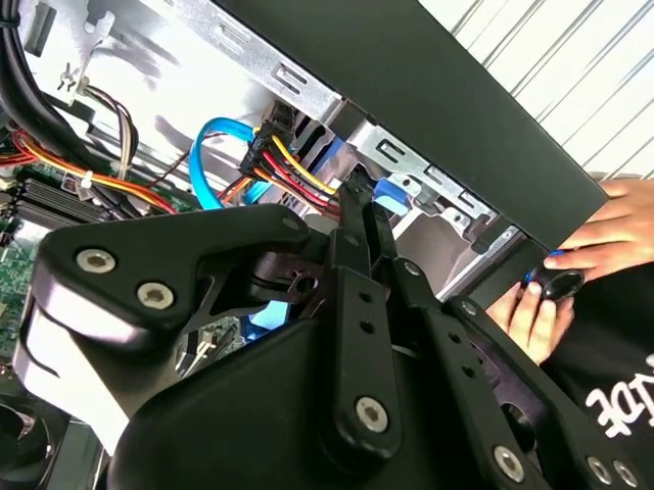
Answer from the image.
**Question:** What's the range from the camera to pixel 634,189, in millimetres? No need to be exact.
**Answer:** ~391 millimetres

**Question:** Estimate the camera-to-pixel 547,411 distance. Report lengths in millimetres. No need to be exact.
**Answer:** ~91 millimetres

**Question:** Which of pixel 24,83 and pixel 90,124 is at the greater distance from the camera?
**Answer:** pixel 90,124

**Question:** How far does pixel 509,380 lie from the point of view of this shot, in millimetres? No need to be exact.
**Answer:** ~103 millimetres

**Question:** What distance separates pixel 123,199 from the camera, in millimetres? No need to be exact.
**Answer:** ~245 millimetres

